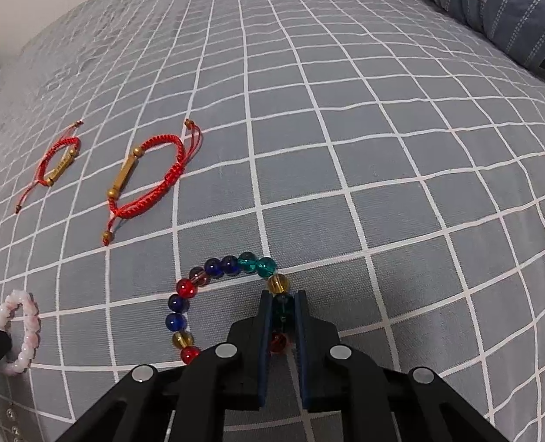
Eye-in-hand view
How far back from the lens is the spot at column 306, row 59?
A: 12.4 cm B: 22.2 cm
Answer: B
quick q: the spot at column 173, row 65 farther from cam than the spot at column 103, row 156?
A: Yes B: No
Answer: A
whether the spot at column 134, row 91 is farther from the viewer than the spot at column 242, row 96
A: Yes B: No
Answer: A
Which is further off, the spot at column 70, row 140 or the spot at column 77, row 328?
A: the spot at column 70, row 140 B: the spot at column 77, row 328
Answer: A
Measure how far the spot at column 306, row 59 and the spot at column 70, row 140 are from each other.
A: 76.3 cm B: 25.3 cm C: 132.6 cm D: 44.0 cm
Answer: B
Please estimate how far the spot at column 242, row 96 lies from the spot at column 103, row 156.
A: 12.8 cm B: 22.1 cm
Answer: A
